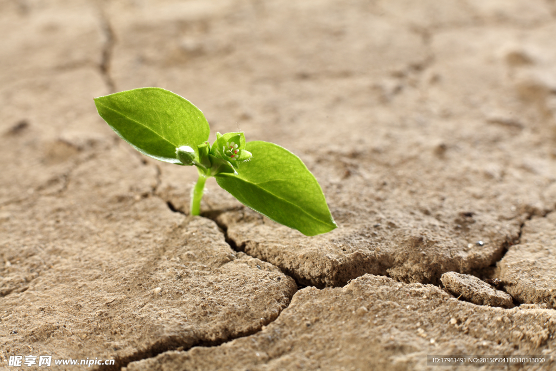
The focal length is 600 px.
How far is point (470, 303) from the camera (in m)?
0.081
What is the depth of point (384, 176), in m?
0.105
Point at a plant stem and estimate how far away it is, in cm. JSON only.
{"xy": [198, 194], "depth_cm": 9.3}
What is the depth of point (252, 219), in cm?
9.7
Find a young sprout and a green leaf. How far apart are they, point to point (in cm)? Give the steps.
Young sprout: pixel (219, 159), depth: about 8.3 cm
Green leaf: pixel (280, 189), depth: about 8.2 cm
Gap in the image plane: about 0.9 cm
Depth gap = 8.3 - 8.2 = 0.1 cm
Distance = sqrt(gap in the image plane^2 + depth gap^2) = sqrt(0.9^2 + 0.1^2) = 0.9 cm
